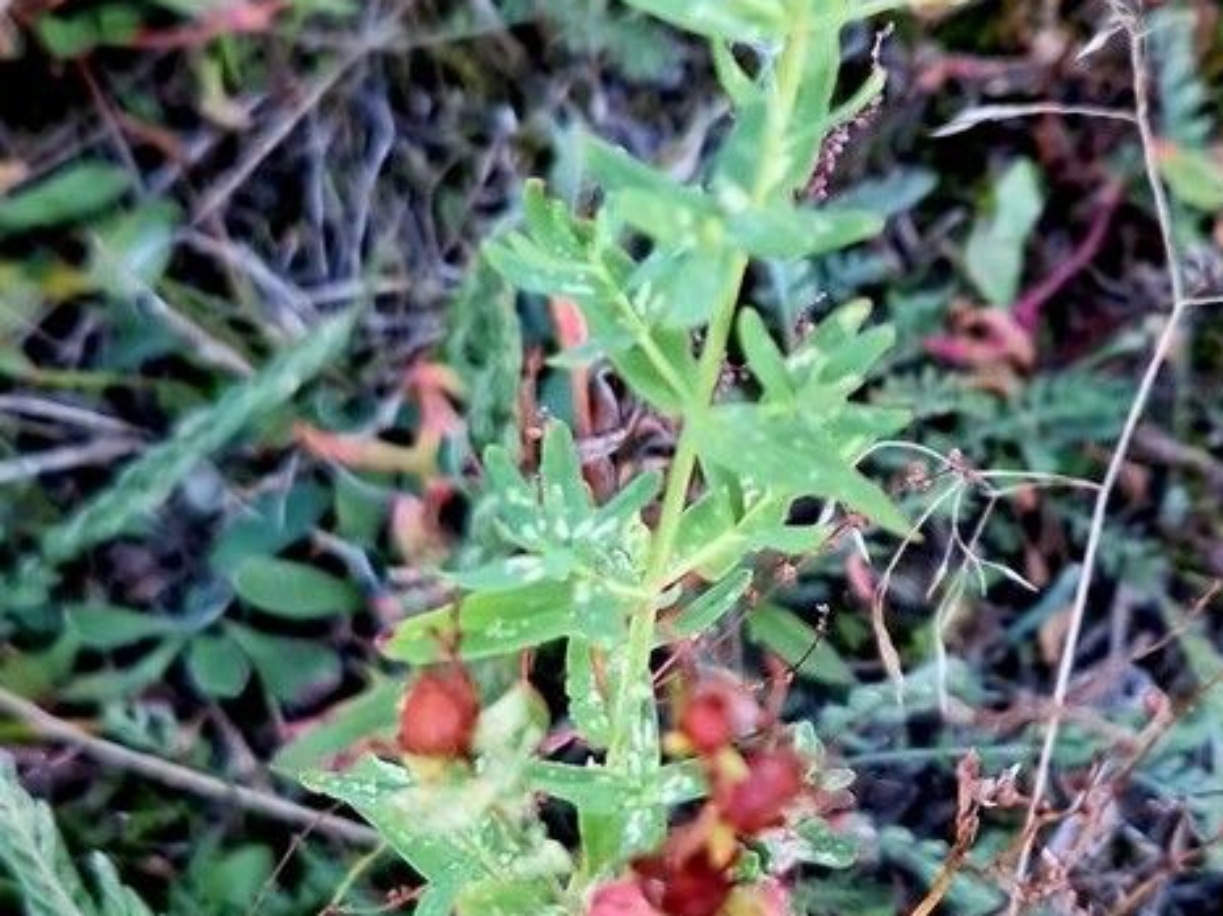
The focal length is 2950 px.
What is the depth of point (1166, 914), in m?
0.261
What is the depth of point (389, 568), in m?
0.258
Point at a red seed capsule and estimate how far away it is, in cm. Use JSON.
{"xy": [686, 885], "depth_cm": 17.2}
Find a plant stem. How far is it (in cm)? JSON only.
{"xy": [702, 405], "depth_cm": 18.0}
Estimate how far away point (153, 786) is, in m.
0.251
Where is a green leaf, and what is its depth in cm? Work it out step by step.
Location: (192, 444)
Edge pixels: (45, 560), (347, 324)
Apparent size = sqrt((347 - 45)^2 + (560 - 324)^2) = 383 px
Real size: about 3.3 cm
Distance = focal length * real size / apparent size = 2950 * 3.3 / 383 = 25.4 cm
